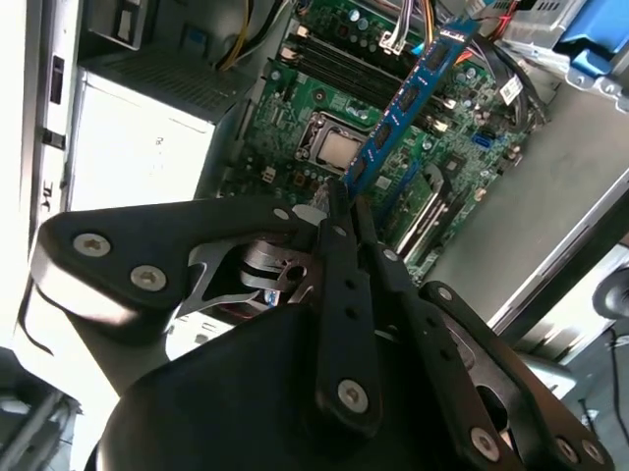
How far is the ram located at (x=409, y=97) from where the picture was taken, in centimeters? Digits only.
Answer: 15.2
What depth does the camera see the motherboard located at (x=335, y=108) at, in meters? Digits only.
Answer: 0.361
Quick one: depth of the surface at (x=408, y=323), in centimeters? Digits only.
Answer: 9.3
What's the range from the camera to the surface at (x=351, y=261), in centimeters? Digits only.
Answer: 10.8
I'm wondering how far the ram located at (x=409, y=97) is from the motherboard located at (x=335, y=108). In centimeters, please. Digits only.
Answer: 21.8
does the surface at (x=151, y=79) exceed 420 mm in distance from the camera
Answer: no
